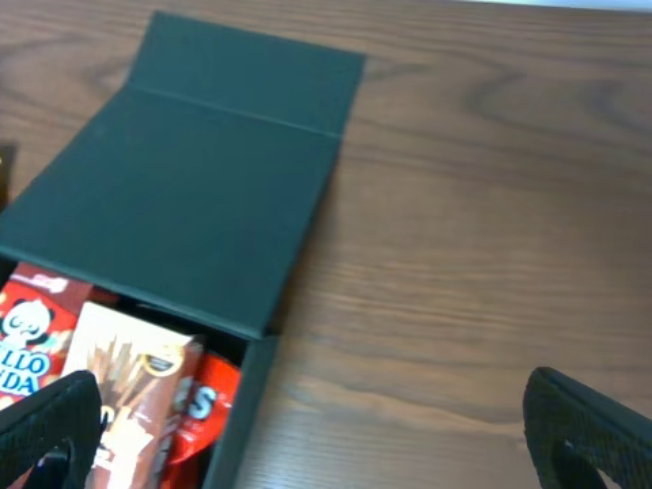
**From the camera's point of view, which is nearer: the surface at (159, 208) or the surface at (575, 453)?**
the surface at (575, 453)

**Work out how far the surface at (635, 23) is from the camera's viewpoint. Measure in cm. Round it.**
36 cm

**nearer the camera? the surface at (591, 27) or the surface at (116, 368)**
the surface at (116, 368)

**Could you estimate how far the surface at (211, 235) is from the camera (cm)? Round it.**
29 cm

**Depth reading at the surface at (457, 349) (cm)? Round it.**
33 cm

